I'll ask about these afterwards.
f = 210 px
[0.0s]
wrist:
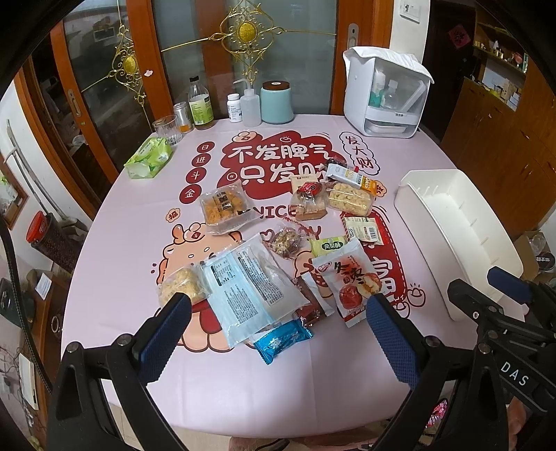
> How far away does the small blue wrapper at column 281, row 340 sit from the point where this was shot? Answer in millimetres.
259 mm
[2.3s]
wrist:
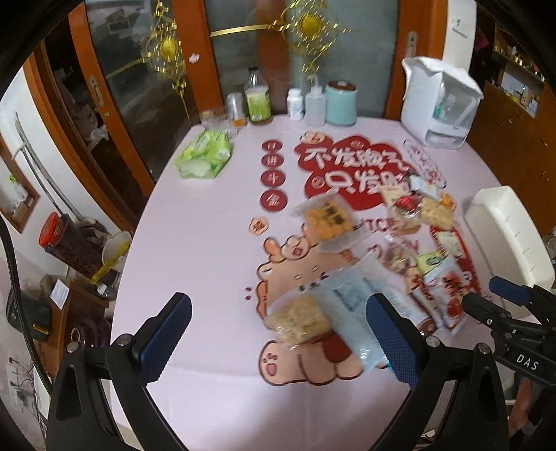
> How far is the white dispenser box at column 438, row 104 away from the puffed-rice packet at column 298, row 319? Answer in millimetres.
706 mm
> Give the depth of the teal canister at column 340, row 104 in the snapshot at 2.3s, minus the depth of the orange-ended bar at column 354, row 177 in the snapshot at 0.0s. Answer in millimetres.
83 mm
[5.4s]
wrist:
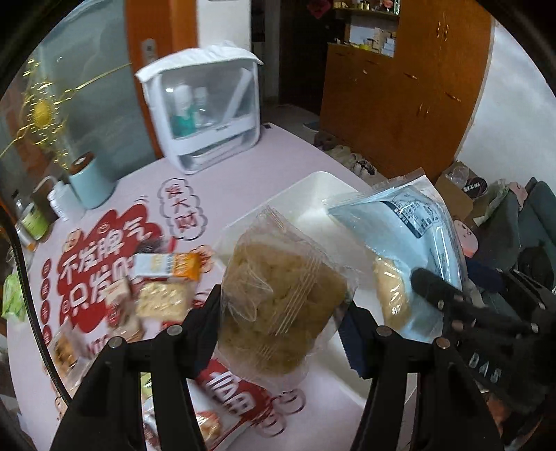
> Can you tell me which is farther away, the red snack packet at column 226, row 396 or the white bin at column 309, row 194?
The white bin
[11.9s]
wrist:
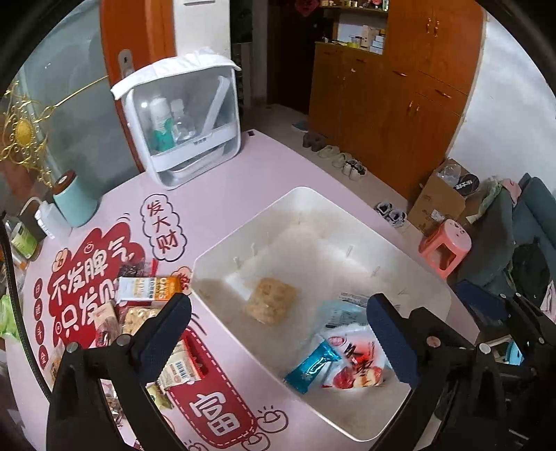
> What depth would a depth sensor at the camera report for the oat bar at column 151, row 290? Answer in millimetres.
292 mm
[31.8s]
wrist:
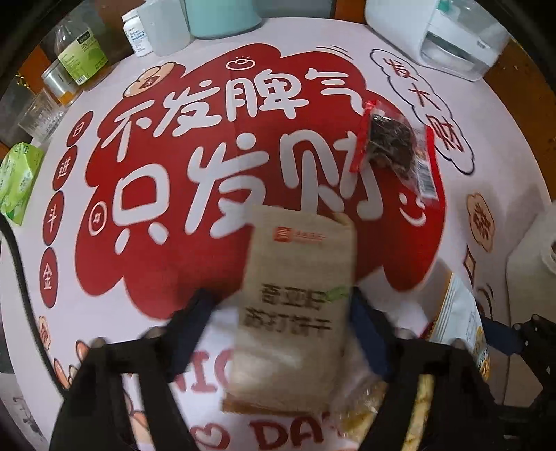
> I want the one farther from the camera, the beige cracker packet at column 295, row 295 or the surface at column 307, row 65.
The surface at column 307, row 65
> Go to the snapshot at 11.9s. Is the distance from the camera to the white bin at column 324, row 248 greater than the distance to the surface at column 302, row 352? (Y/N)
Y
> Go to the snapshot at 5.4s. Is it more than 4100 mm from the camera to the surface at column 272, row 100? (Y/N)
N
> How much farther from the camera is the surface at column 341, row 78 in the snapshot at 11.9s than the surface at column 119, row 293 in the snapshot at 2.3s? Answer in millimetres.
1050 mm
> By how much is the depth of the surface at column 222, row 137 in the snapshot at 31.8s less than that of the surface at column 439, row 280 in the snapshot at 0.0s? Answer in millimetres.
151 mm
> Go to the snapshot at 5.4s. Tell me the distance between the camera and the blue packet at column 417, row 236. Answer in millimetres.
125 mm
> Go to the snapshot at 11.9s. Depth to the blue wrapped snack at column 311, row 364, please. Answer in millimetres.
234 mm
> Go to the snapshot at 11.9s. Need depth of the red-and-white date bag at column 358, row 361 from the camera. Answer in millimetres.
209 mm
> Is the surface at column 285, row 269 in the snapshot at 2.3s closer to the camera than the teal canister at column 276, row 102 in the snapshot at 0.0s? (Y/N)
Y
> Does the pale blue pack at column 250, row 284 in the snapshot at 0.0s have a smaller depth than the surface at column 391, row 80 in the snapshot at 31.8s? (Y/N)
N
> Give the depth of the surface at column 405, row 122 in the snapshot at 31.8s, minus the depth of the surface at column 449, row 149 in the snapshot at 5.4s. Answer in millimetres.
-886 mm
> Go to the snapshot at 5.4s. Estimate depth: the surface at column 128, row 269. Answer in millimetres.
325 mm
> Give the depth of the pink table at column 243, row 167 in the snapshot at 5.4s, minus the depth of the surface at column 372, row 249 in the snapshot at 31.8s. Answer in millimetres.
381 mm
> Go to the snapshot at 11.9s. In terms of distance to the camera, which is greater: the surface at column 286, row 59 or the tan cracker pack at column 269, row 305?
The surface at column 286, row 59
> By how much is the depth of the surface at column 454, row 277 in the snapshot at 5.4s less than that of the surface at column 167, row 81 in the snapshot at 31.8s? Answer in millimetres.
47 mm
